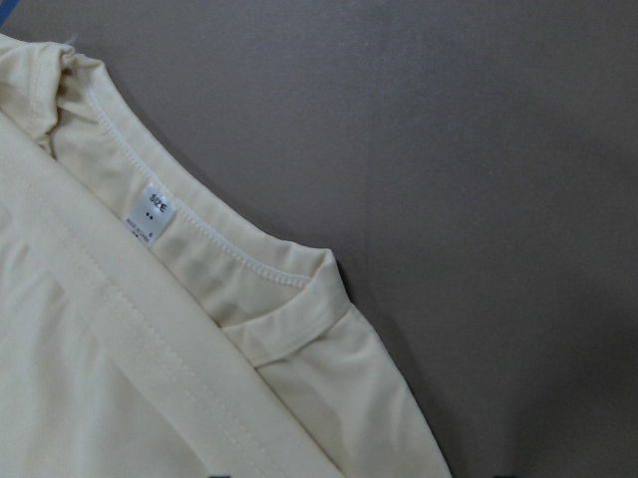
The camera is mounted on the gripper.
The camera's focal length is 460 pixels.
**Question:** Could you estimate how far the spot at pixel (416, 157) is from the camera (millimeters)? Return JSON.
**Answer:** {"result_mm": 168}

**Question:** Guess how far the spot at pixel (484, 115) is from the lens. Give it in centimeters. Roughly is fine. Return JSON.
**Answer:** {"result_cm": 16}

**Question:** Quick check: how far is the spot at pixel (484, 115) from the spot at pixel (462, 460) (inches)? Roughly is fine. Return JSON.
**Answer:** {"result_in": 5}

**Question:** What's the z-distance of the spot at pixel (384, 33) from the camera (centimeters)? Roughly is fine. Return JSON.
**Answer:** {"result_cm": 18}

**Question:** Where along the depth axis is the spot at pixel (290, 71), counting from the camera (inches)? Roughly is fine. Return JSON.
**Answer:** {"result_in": 7}

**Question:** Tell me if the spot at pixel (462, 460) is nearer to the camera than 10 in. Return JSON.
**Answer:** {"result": true}

